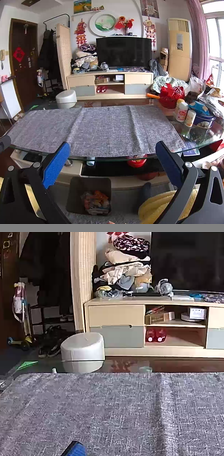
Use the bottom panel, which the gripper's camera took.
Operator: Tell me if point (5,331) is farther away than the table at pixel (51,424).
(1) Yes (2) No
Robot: 1
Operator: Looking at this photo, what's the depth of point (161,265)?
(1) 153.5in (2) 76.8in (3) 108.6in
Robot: 2
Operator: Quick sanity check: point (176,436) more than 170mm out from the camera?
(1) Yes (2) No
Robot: 1
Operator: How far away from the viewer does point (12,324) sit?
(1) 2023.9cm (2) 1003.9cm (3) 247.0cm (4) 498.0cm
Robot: 3
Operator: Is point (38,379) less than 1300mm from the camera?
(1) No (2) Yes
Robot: 2
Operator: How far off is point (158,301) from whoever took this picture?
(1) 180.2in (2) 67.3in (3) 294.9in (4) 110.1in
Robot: 2
